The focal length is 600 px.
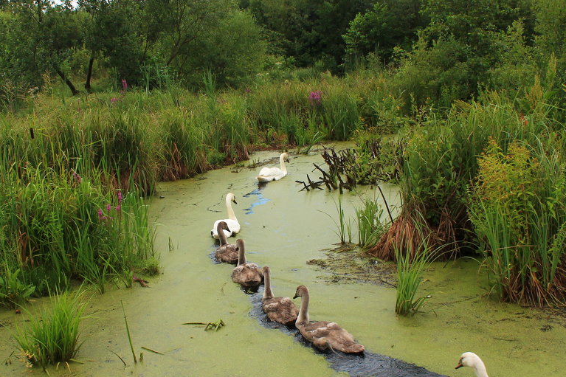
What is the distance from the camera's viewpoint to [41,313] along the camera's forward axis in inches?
156

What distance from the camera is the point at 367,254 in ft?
18.2

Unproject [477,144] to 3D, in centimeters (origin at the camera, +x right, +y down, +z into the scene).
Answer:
(162, -36, 524)

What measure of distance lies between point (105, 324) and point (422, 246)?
2651 mm

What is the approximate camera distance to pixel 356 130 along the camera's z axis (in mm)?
9508

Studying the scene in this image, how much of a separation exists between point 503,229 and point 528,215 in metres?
0.21

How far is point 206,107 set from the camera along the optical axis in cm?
1041

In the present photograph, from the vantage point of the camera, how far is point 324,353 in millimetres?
3775

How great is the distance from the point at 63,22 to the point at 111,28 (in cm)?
113

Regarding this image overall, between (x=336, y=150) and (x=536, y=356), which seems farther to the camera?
(x=336, y=150)

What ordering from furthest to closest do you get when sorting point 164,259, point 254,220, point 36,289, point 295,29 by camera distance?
point 295,29 > point 254,220 > point 164,259 > point 36,289

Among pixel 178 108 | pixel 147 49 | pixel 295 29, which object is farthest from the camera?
pixel 295 29

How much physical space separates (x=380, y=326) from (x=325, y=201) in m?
3.33

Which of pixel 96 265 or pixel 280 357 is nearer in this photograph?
pixel 280 357

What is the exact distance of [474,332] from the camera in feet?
13.2

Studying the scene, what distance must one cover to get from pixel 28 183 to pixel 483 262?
3928 millimetres

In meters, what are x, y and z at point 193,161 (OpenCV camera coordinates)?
(-1.35, -0.40, 9.02)

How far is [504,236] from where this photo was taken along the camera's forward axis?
4.37 meters

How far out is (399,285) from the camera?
170 inches

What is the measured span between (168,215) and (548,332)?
174 inches

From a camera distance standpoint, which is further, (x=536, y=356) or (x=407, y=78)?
(x=407, y=78)

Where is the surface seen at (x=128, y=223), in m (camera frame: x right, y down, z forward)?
(-1.38, 0.31, 5.27)

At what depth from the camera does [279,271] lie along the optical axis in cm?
524
